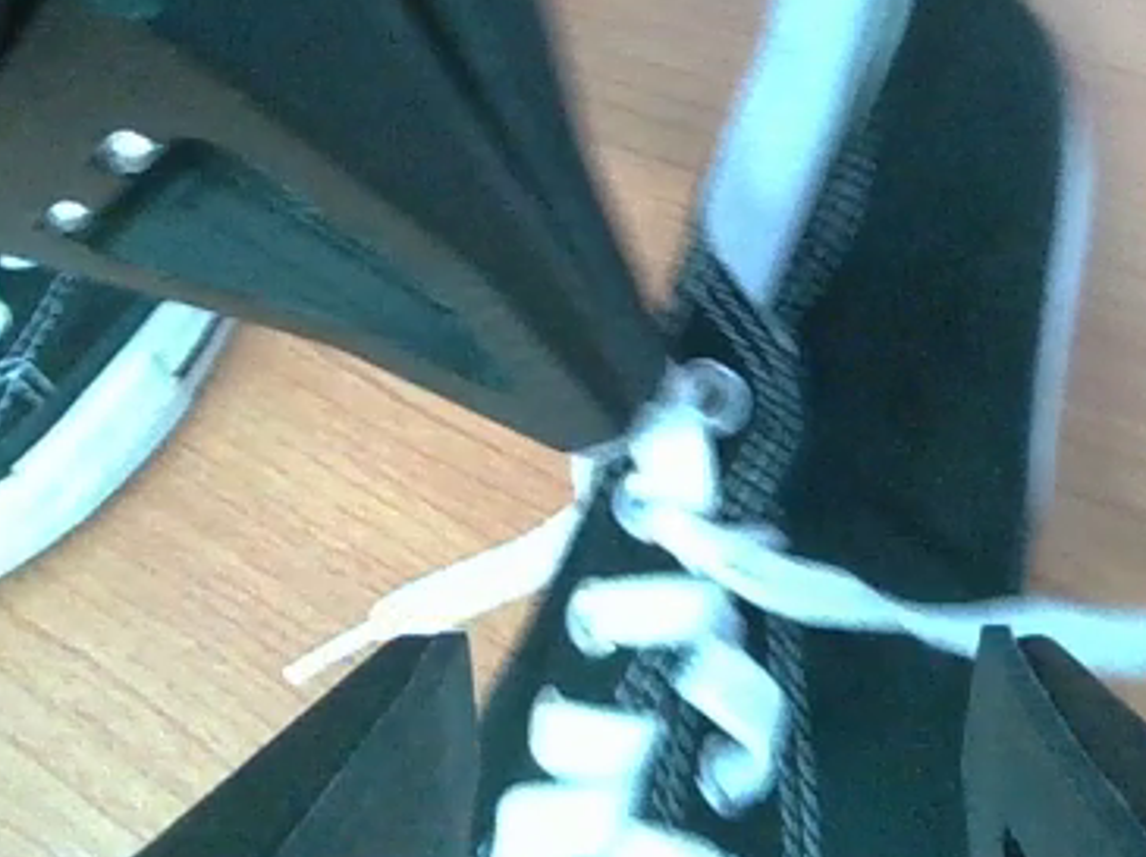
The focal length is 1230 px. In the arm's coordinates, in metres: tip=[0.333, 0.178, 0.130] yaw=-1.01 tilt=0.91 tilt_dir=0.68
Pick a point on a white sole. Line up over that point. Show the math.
White sole: pixel (133, 403)
Where the gripper would land: (817, 767)
Error right in the picture ≈ -0.132 m
Error up in the picture ≈ 0.066 m
Picture right, in the arm's axes = (cos(yaw), sin(yaw)) = (cos(-1.01), sin(-1.01)) = (0.532, -0.847)
Picture up, in the arm's axes = (-sin(yaw), cos(yaw)) = (0.847, 0.532)
Move = error right × picture right + error up × picture up = -0.132 × (0.532, -0.847) + 0.066 × (0.847, 0.532) = (-0.014, 0.147) m
Target = tip + move = (0.333, 0.178) + (-0.014, 0.147) = (0.319, 0.325) m
Distance to move = √((-0.014)² + 0.147²) = 0.148 m
Lined up before the move (within 0.02 m)? 0.148 ≥ 0.02, so no
